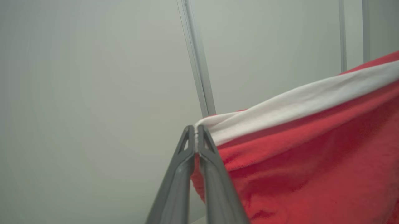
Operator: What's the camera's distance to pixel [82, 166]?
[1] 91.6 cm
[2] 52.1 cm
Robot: 2
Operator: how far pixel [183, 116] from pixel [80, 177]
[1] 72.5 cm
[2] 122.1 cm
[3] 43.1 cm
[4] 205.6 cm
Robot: 3
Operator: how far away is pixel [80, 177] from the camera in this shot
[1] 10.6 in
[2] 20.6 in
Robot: 2
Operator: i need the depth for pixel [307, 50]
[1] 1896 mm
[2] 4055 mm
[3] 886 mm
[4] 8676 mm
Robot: 3
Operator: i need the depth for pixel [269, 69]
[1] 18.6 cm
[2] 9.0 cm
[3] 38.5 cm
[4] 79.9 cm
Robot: 4
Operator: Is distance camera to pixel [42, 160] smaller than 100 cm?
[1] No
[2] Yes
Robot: 2
